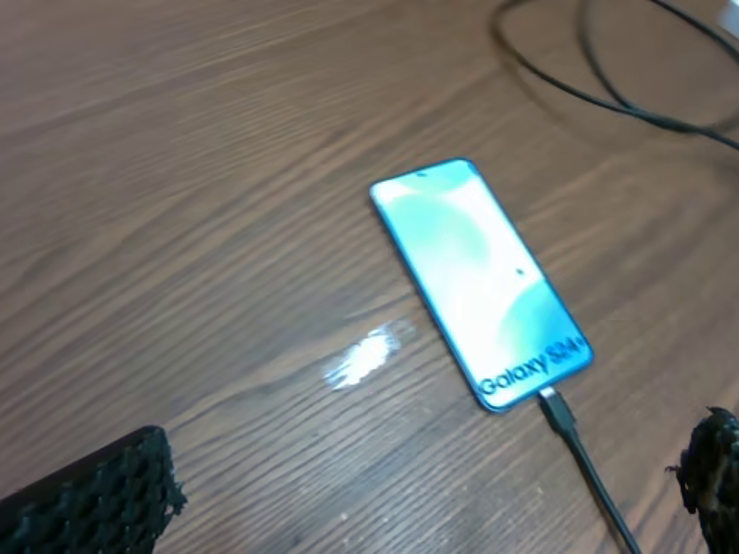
Tell me the distance between the camera and the spot at pixel (507, 250). I need it in centimeters. Round it. Answer: 30
Tell me the distance between the camera and the phone near (481, 277). I need it in centimeters. Round it. Answer: 29
Tell me the distance between the camera and the spot at pixel (46, 463). I need it in centimeters. Round it. Answer: 24
Tell me the distance between the camera and the spot at pixel (85, 157). I need it in centimeters. Round it. Answer: 32
Tell me the distance between the camera and the spot at pixel (454, 97). I need it in centimeters. Round it. Answer: 37
Tell me the distance between the camera and the spot at pixel (579, 156). I need it in centimeters. Round it. Answer: 36
Which is closer: the spot at pixel (575, 388), the spot at pixel (388, 511)? Answer: spot at pixel (388, 511)
What's the 3D distance the phone near (481, 277) to the spot at pixel (579, 156)? I need it in centimeters. Round it. Answer: 14
